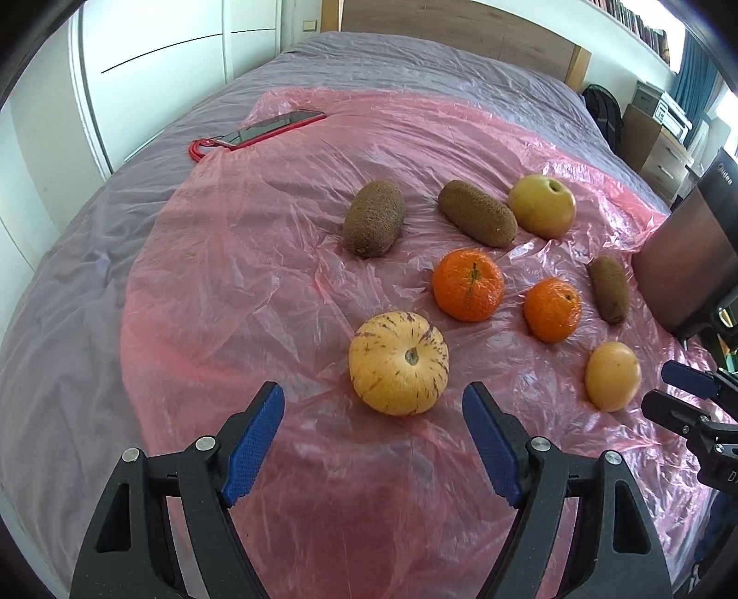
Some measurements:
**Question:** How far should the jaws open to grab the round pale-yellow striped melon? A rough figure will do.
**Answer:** approx. 5 centimetres

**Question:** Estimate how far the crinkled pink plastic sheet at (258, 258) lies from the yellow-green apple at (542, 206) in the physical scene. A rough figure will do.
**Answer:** approx. 25 centimetres

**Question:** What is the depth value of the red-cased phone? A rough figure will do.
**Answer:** approx. 32 centimetres

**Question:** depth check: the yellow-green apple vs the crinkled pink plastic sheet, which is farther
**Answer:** the yellow-green apple

